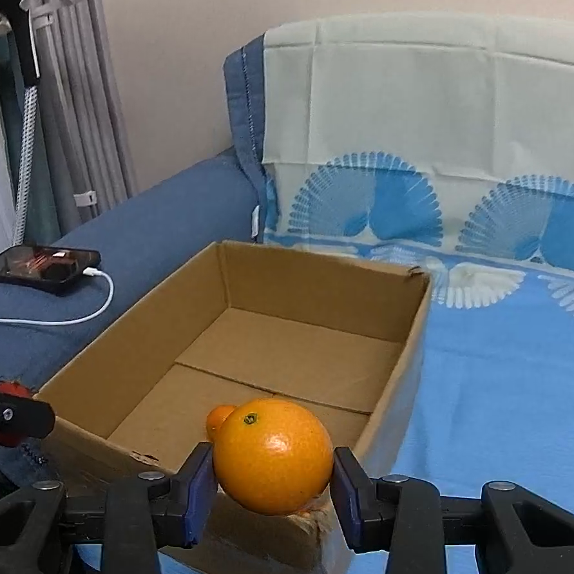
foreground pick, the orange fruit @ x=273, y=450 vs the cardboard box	the orange fruit
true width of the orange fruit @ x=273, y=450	3.3 cm
